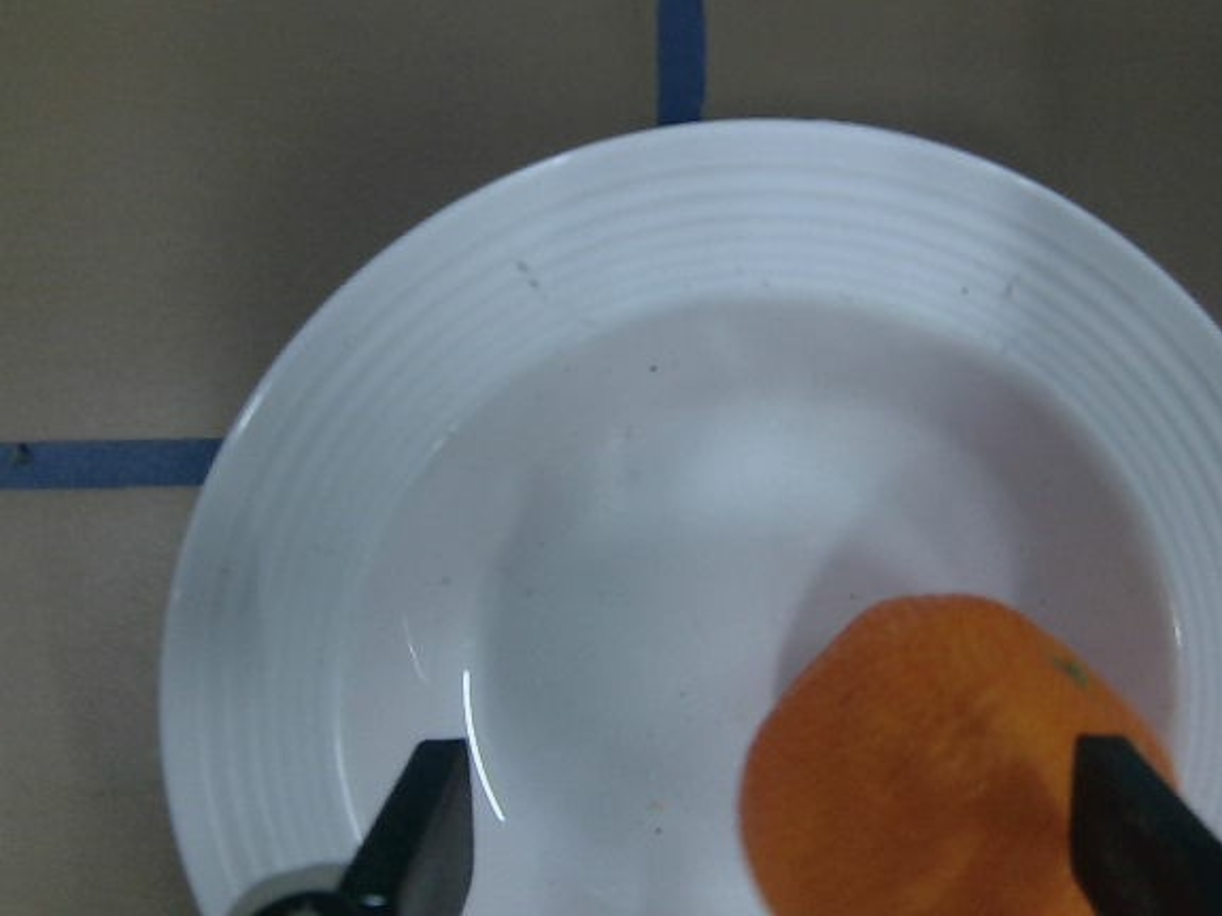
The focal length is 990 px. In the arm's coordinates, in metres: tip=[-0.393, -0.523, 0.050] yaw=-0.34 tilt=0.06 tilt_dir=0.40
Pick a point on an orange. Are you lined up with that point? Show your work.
Orange: pixel (908, 776)
Where the gripper would land: (733, 657)
Error right in the picture ≈ 0.025 m
Error up in the picture ≈ -0.004 m
Picture right, in the arm's axes = (cos(yaw), sin(yaw)) = (cos(-0.34), sin(-0.34)) = (0.943, -0.333)
Picture up, in the arm's axes = (-sin(yaw), cos(yaw)) = (0.333, 0.943)
Move = error right × picture right + error up × picture up = 0.025 × (0.943, -0.333) + (-0.004) × (0.333, 0.943) = (0.022, -0.012) m
Goal = tip + move = (-0.393, -0.523) + (0.022, -0.012) = (-0.371, -0.535) m
Length of the move = √(0.022² + (-0.012)²) = 0.025 m
Lined up (within 0.02 m)? 0.025 ≥ 0.02, so no
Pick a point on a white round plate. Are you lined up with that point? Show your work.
White round plate: pixel (702, 389)
Where the gripper would land: (733, 657)
Error right in the picture ≈ -0.006 m
Error up in the picture ≈ 0.059 m
Picture right, in the arm's axes = (cos(yaw), sin(yaw)) = (cos(-0.34), sin(-0.34)) = (0.943, -0.333)
Picture up, in the arm's axes = (-sin(yaw), cos(yaw)) = (0.333, 0.943)
Move = error right × picture right + error up × picture up = -0.006 × (0.943, -0.333) + 0.059 × (0.333, 0.943) = (0.014, 0.058) m
Goal = tip + move = (-0.393, -0.523) + (0.014, 0.058) = (-0.379, -0.465) m
Length of the move = √(0.014² + 0.058²) = 0.060 m
Lined up (within 0.02 m)? 0.060 ≥ 0.02, so no
